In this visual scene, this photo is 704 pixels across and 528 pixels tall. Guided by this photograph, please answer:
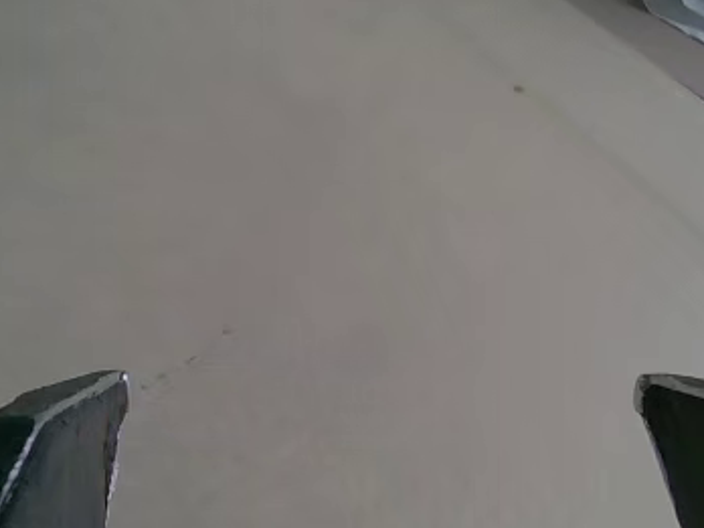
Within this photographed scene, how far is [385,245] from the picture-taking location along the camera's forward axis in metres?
0.202

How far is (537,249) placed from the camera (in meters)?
0.212

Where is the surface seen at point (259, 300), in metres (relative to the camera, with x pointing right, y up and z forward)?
(-0.021, -0.009, 0.184)

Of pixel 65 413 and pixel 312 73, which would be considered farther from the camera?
pixel 312 73

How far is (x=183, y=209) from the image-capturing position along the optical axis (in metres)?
0.199

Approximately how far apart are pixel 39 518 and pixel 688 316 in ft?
0.579

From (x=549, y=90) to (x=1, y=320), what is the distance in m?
0.185

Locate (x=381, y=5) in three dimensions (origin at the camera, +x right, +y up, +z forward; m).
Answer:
(0.010, 0.091, 0.284)

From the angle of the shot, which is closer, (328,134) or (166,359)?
(166,359)

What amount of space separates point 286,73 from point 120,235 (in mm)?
83

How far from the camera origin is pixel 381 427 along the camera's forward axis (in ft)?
0.546

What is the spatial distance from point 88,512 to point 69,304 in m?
0.093

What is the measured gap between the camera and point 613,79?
0.278 metres

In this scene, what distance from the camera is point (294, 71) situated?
246 mm

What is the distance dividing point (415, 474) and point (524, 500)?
0.023 metres

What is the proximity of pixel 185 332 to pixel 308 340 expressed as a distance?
28mm

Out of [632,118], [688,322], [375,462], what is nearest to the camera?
[375,462]

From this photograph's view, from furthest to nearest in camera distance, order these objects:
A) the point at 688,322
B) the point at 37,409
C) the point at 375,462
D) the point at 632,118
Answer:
the point at 632,118 > the point at 688,322 > the point at 375,462 > the point at 37,409

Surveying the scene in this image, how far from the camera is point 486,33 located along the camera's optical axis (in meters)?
0.284

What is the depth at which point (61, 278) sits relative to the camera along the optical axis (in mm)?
179

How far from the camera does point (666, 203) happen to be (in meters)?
0.235

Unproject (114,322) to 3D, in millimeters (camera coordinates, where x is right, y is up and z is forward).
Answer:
(-52, -13, 173)

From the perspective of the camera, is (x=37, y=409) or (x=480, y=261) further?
(x=480, y=261)
